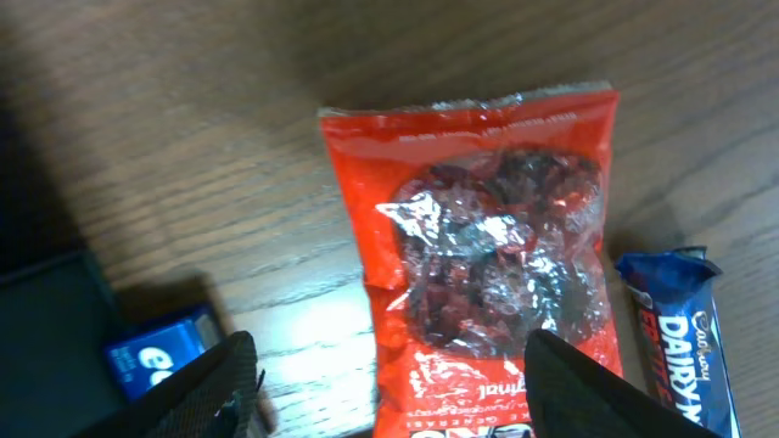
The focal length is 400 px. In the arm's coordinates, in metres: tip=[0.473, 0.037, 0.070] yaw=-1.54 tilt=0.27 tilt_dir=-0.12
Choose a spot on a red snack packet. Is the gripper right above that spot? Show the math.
Red snack packet: at (475, 177)
Spot straight below the gripper: (380, 285)
Offset right in the image ≈ 0.033 m
Offset up in the image ≈ 0.042 m
Image right, in the arm's axes = (cos(yaw), sin(yaw)) = (cos(-1.54), sin(-1.54)) = (0.031, -1.000)
Image up, in the arm's axes = (-sin(yaw), cos(yaw)) = (1.000, 0.031)
Move = offset right · image right + offset up · image up = 0.033 · (0.031, -1.000) + 0.042 · (1.000, 0.031) = (0.043, -0.032) m
New position = tip + move = (0.473, 0.037) + (0.043, -0.032) = (0.516, 0.005) m
Distance to move = √(0.043² + (-0.032)²) = 0.054 m
Lined up (within 0.02 m)? 0.054 ≥ 0.02, so no
